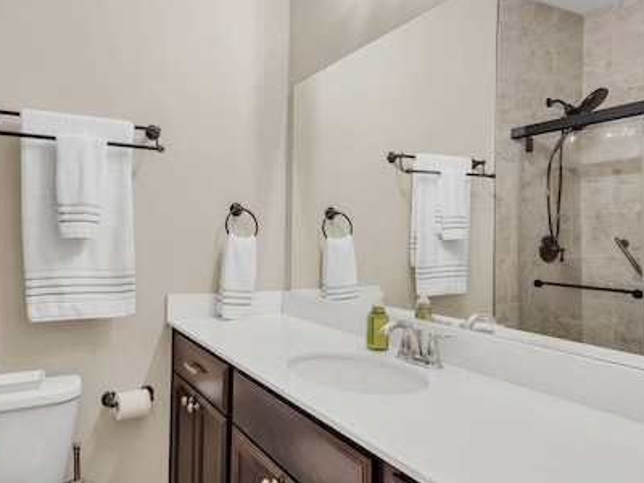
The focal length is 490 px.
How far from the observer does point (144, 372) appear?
1914mm

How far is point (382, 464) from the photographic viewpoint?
35.6 inches

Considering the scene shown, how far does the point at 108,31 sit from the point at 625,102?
1.70 m

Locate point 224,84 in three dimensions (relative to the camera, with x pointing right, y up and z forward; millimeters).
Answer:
(-428, 682, 2098)

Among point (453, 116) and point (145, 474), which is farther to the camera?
point (145, 474)

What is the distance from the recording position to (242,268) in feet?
6.69

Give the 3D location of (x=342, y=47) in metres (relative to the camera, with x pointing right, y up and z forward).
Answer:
(0.07, 0.79, 2.03)

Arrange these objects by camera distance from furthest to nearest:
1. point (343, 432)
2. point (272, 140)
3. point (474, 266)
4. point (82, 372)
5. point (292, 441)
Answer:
point (272, 140), point (82, 372), point (474, 266), point (292, 441), point (343, 432)

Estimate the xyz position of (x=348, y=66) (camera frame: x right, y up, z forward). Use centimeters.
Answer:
(10, 69, 197)

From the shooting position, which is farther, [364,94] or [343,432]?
[364,94]

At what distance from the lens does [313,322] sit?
80.5 inches

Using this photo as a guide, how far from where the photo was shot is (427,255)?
5.41ft

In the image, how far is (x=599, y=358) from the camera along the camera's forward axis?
116 centimetres

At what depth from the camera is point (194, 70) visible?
2017 millimetres

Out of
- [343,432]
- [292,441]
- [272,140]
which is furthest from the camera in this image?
[272,140]

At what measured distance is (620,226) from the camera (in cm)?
114

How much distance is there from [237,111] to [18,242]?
1034 mm

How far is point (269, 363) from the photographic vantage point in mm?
1385

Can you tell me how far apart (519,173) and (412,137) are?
426 mm

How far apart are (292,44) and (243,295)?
118cm

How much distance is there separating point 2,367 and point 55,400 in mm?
302

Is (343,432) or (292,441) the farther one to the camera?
(292,441)

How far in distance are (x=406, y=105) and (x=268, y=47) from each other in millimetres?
840
